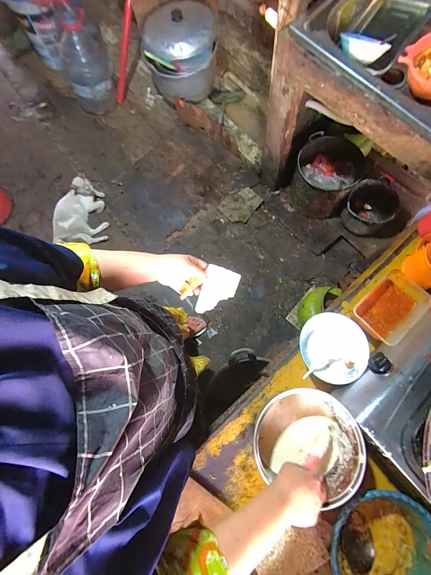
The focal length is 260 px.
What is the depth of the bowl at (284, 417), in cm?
54.2
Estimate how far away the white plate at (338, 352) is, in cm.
62.3
